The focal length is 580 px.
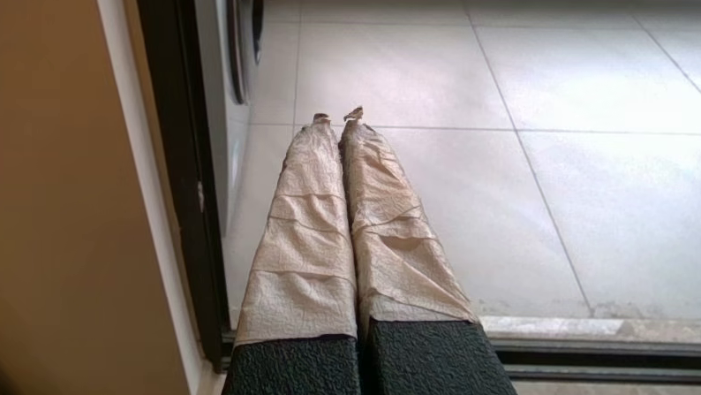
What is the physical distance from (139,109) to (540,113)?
4.426ft

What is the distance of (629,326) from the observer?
46.20 inches

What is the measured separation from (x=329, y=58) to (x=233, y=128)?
0.792 metres

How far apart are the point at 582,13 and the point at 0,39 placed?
6.729 ft

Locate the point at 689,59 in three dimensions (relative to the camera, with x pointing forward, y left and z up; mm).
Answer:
(1896, -1061, 436)

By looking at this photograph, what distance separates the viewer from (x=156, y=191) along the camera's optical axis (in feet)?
2.033

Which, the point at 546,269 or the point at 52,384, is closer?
the point at 52,384

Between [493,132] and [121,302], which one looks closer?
[121,302]

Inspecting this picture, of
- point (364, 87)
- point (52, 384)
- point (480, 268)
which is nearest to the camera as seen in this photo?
point (52, 384)

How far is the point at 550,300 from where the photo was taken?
3.995 feet

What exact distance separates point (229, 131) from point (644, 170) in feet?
3.511

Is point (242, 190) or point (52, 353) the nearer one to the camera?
point (52, 353)

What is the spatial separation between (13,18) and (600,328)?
3.643 ft

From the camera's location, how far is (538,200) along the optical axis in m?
1.424

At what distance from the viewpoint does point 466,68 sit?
1.807 meters

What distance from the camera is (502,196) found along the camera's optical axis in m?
1.426

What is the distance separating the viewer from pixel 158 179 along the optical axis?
0.633 meters

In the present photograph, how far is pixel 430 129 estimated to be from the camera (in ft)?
5.231

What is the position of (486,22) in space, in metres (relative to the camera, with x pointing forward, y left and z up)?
(1.994, -0.462, 0.600)

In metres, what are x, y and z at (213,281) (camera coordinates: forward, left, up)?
(0.789, 0.192, -0.116)

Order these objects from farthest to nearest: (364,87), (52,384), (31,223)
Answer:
(364,87)
(52,384)
(31,223)

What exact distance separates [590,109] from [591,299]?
0.681m

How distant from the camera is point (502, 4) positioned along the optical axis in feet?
6.878
